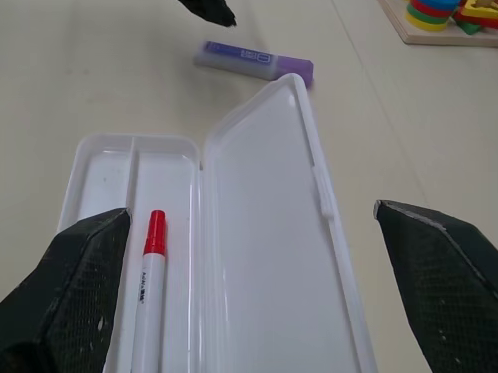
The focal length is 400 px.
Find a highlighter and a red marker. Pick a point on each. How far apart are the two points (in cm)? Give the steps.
Highlighter: at (252, 58), depth: about 36.9 cm
Red marker: at (148, 287), depth: about 22.9 cm
Offset in the image plane: about 19.0 cm
Depth offset = 36.9 - 22.9 = 14.0 cm
Total distance = sqrt(offset in the image plane^2 + depth offset^2) = sqrt(19.0^2 + 14.0^2) = 23.6 cm
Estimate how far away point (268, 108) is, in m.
0.25
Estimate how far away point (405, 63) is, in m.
0.43
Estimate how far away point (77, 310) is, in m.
0.07
